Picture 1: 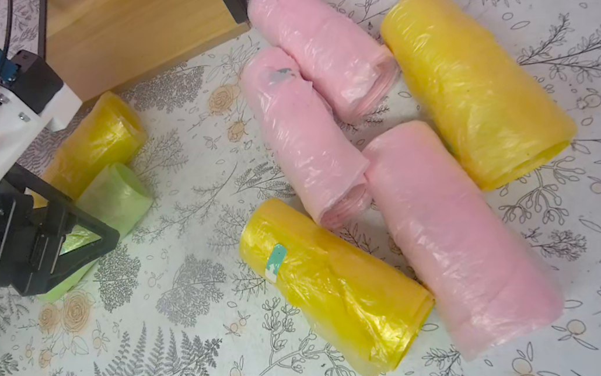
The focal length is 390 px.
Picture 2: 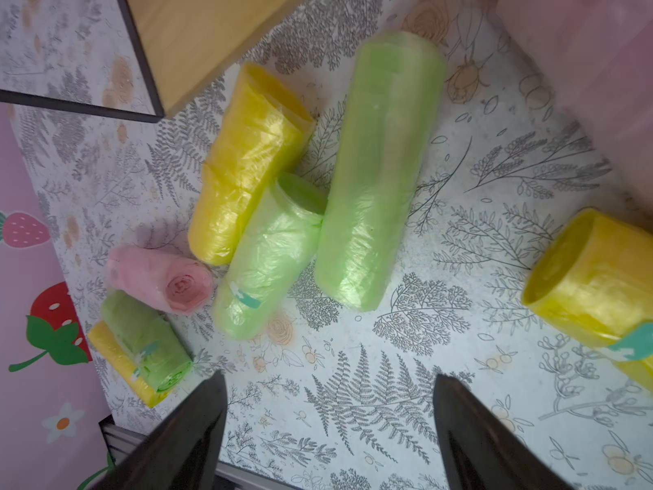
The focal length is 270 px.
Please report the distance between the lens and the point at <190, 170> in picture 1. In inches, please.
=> around 14.8 inches
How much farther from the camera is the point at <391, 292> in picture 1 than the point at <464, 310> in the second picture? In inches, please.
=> 2.5 inches
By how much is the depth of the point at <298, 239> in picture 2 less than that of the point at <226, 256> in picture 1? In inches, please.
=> 5.8 inches
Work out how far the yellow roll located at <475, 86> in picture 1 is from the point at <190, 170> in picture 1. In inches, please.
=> around 9.6 inches
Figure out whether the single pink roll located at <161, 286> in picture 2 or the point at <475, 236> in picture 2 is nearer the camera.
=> the point at <475, 236> in picture 2
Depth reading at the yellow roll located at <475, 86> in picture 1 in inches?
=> around 10.8 inches
